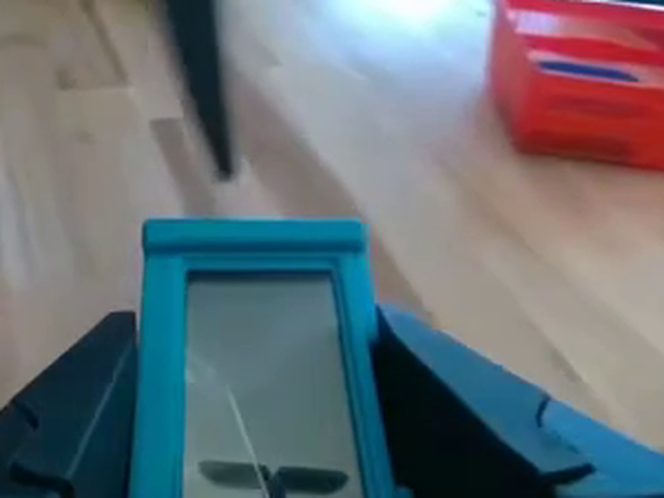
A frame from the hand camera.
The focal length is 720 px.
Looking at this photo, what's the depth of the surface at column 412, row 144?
427 millimeters.
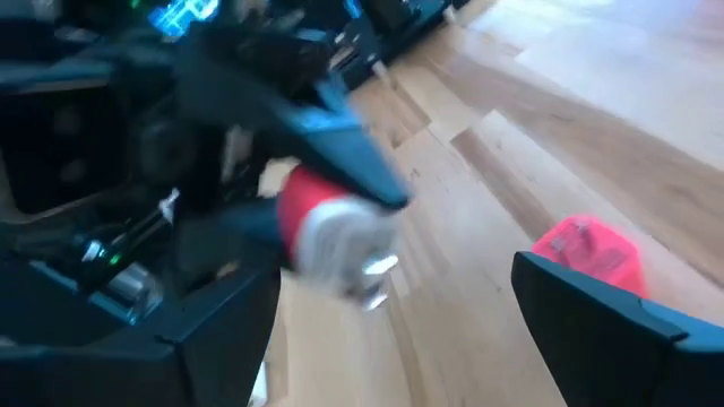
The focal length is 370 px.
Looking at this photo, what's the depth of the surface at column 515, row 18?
369 millimeters.
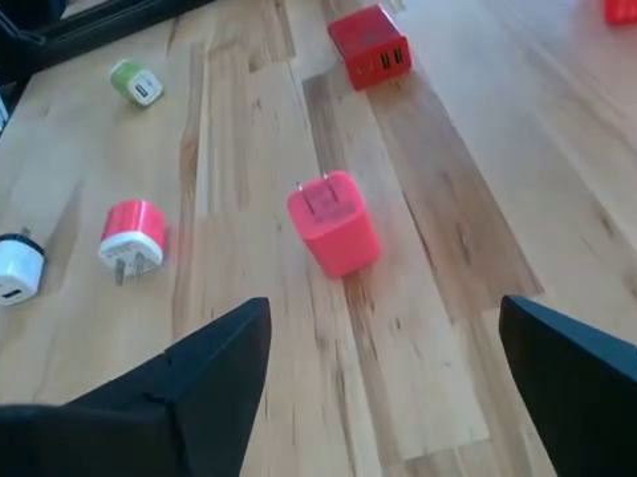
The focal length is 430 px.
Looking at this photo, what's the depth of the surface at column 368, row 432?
174 millimeters.
